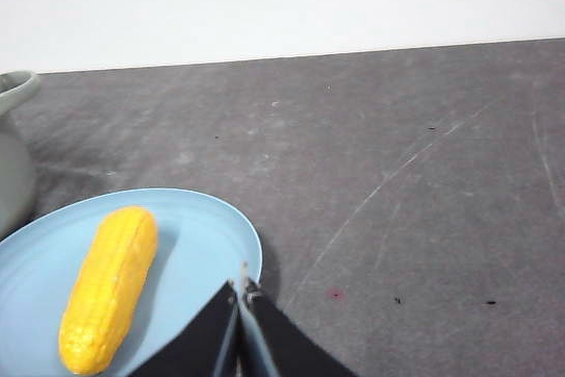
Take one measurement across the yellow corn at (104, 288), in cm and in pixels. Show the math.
Physical span ≈ 3.7 cm
Opposite edges: (78, 279), (136, 300)
Span in the image = √((136 − 78)² + (300 − 279)²) = 62 px
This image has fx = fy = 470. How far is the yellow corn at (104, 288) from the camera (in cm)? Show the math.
Distance = focal length × physical span / span in the image = 470 × 3.7 / 62 = 28.0 cm
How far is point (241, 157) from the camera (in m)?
0.477
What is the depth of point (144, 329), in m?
0.288
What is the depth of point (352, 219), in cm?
36.7
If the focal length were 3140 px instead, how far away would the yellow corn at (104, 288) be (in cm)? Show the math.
Distance = focal length × physical span / span in the image = 3140 × 3.7 / 62 = 187.4 cm
